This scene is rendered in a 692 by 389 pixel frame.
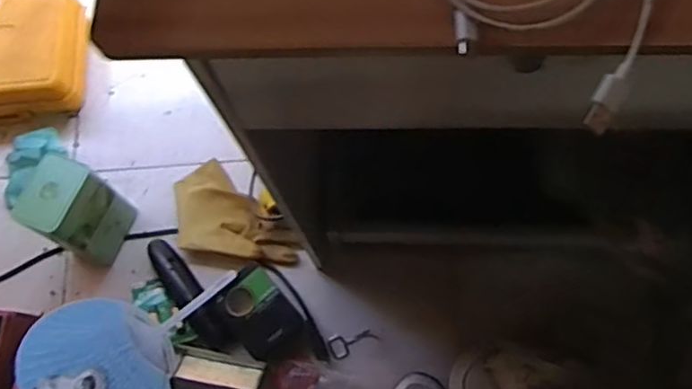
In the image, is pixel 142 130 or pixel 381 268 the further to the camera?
pixel 142 130

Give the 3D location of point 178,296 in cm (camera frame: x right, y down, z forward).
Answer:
(-25.8, 15.6, 100.4)

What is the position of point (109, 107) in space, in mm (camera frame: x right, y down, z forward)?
(-420, -155, 1155)

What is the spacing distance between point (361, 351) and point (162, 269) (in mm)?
340

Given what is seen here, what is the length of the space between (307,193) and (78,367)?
42.2cm

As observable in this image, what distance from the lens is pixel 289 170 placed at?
2.673 feet

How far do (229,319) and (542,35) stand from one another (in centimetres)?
77.3

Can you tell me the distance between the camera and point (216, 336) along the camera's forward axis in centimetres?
98.0

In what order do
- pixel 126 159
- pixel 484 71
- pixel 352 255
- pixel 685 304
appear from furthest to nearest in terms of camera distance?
pixel 126 159
pixel 352 255
pixel 685 304
pixel 484 71

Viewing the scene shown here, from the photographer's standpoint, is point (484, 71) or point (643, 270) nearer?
point (484, 71)

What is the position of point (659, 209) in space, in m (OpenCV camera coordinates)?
(0.433, 0.021, 0.879)

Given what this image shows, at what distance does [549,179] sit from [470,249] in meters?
0.164

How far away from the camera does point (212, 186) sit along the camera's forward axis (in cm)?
106.9

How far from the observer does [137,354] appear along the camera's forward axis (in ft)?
3.119

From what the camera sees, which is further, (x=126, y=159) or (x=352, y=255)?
(x=126, y=159)

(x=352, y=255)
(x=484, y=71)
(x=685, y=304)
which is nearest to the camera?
(x=484, y=71)

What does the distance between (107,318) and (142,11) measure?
74.3cm

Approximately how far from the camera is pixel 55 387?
36.82 inches

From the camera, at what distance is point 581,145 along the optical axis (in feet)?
2.929

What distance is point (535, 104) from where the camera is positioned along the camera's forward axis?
0.442 metres

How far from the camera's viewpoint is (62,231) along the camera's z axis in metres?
0.922

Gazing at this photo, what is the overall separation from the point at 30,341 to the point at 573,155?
83.0 cm

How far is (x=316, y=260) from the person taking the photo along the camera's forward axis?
0.967 m
